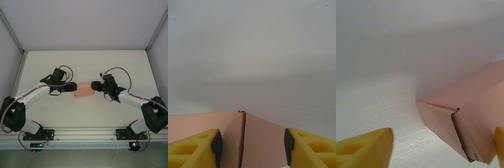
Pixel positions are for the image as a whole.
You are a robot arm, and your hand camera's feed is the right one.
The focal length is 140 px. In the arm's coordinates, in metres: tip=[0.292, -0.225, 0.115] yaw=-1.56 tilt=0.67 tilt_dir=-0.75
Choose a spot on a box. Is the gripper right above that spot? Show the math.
Box: at (492, 101)
Spot straight below the gripper: (405, 111)
Offset right in the picture ≈ 0.036 m
Offset up in the picture ≈ 0.022 m
Picture right, in the arm's axes = (cos(yaw), sin(yaw)) = (cos(-1.56), sin(-1.56)) = (0.011, -1.000)
Picture up, in the arm's axes = (-sin(yaw), cos(yaw)) = (1.000, 0.011)
Move = offset right × picture right + offset up × picture up = 0.036 × (0.011, -1.000) + 0.022 × (1.000, 0.011) = (0.022, -0.036) m
New position = tip + move = (0.292, -0.225) + (0.022, -0.036) = (0.314, -0.261) m
Distance to move = √(0.022² + (-0.036)²) = 0.042 m
Lined up (within 0.02 m)? 0.042 ≥ 0.02, so no
